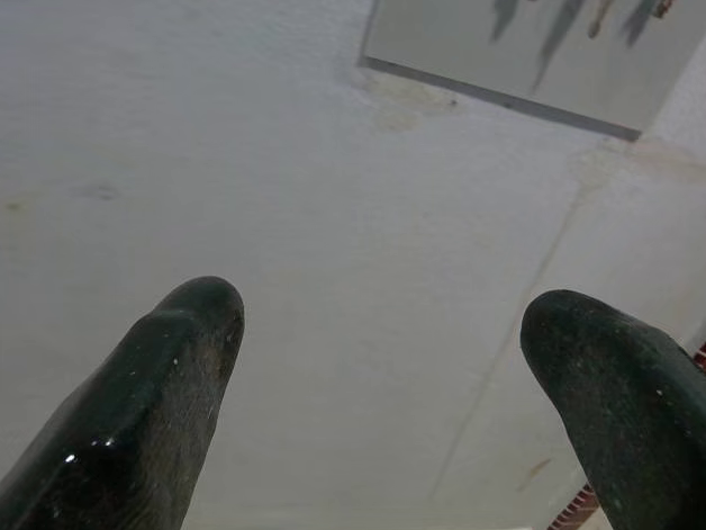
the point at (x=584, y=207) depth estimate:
0.519 m
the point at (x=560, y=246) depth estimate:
0.544 m
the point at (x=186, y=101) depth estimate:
0.391 m
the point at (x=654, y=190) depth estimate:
0.525 m
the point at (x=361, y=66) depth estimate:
0.398 m
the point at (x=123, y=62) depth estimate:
0.368 m
